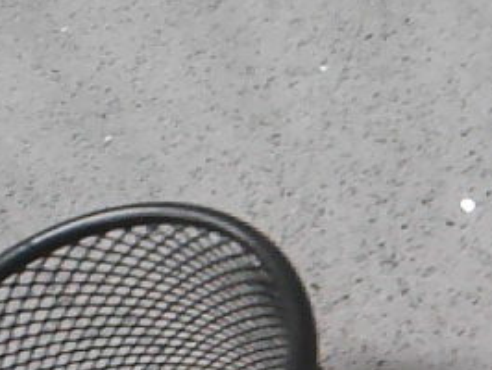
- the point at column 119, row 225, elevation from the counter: 9.6 centimetres
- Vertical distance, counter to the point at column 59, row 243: 9.5 centimetres
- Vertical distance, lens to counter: 22.2 centimetres
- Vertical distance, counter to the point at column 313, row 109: 0.0 centimetres
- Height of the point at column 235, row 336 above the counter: 5.5 centimetres
